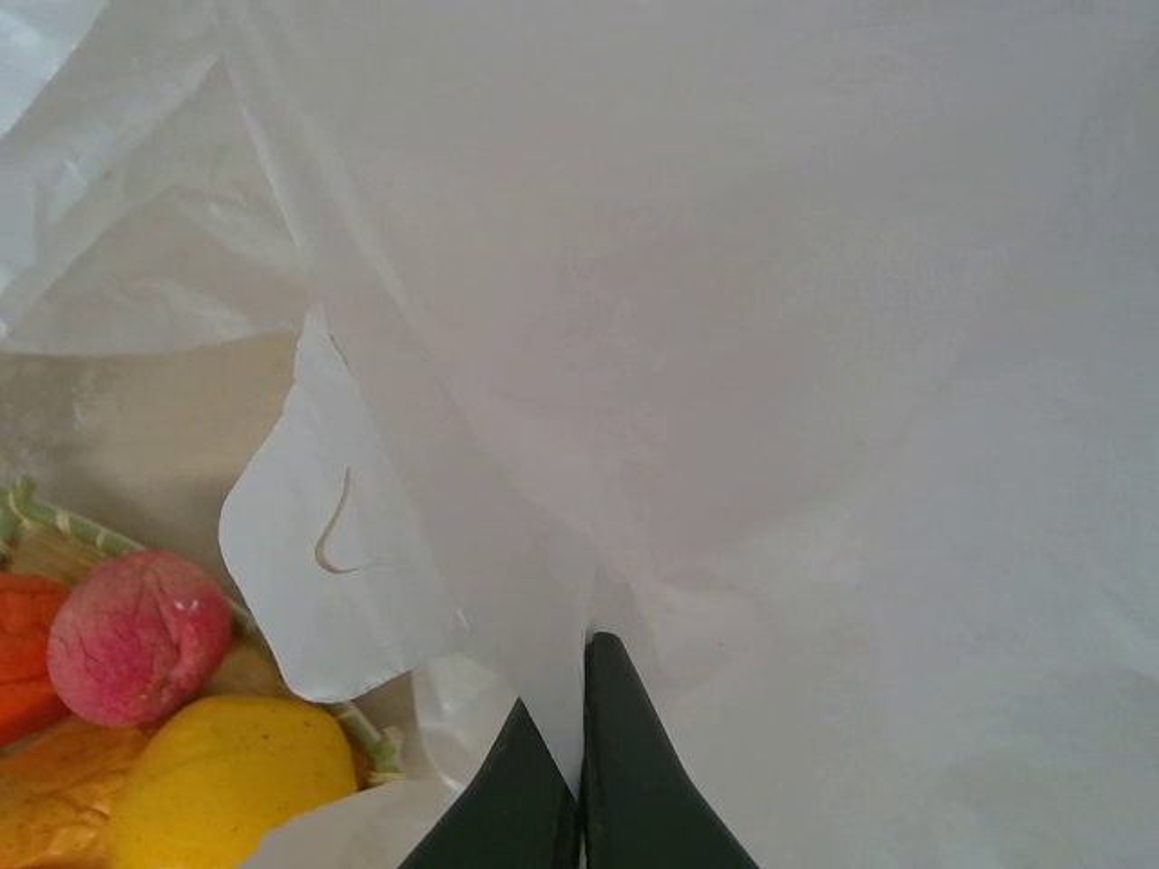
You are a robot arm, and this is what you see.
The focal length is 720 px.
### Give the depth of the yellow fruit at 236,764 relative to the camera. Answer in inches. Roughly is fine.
9 in

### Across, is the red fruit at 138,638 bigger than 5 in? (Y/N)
N

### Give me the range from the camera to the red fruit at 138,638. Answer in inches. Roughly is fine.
10 in

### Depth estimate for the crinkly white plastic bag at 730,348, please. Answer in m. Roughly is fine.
0.26 m

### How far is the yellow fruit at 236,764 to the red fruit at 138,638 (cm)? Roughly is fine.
6 cm

